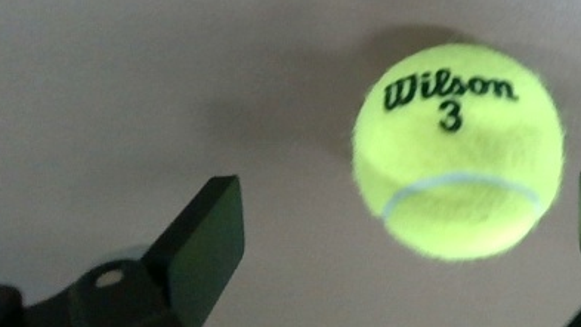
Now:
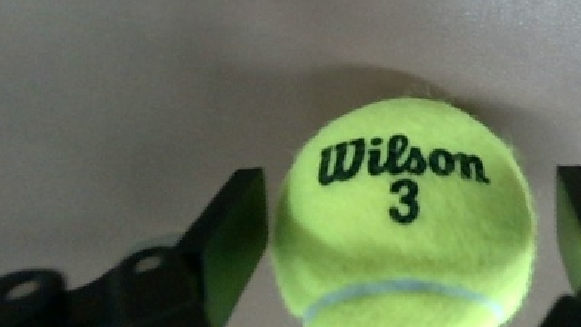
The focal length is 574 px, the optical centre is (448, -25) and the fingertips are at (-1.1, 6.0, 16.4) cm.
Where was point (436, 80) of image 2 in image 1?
[475, 31]
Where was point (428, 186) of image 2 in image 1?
[468, 104]
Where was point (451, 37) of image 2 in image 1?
out of view
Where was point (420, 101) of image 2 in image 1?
[460, 45]
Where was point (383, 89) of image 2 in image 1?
[432, 40]
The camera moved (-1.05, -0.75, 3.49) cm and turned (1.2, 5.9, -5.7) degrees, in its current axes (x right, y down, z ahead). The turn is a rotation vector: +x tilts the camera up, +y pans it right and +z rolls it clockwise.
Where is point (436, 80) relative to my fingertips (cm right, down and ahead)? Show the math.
Same point in image 1: (475, 31)
Lens distortion: small
Without the rotation = (475, 31) rotated by (-1.2, -5.9, 5.7) degrees = (410, 43)
Shift in y = 43 − 80 = -37 px
Pixels from centre = 43 − (-25) = 68 px
Depth = (focal length × move down − pixels from centre × move ahead) / shift = (574 × (-0.75) − 68 × 3.49) / (-37) = (-430.5 − 237.32) / (-37) = -667.82 / (-37) = 18.0 cm
Right of the camera = (x − centre x) × depth / focal length = (436 − 448) × 18.0 / 574 = -0.4 cm
Down from the camera = (y − centre y) × depth / focal length = (80 − (-25)) × 18.0 / 574 = 3.3 cm
Offset = (right, down, depth) − fingertips = (-0.4, 3.3, 18.0) − (-1.1, 6.0, 16.4) = (0.7, -2.7, 1.6) cm
Would closing now pinch that exact spot? no
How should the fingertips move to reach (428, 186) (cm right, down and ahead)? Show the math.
Same point in image 1: (468, 104)
Lens distortion: small
Without the rotation = (468, 104) rotated by (-1.2, -5.9, 5.7) degrees = (395, 115)
Shift in y = 115 − 186 = -71 px
Pixels from centre = 115 − (-25) = 140 px
Depth = (focal length × move down − pixels from centre × move ahead) / shift = (574 × (-0.75) − 140 × 3.49) / (-71) = (-430.5 − 488.6) / (-71) = -919.1 / (-71) = 12.9 cm
Right of the camera = (x − centre x) × depth / focal length = (428 − 448) × 12.9 / 574 = -0.4 cm
Down from the camera = (y − centre y) × depth / focal length = (186 − (-25)) × 12.9 / 574 = 4.7 cm
Offset = (right, down, depth) − fingertips = (-0.4, 4.7, 12.9) − (-1.1, 6.0, 16.4) = (0.7, -1.3, -3.5) cm
Would closing now pinch that exact spot? maybe
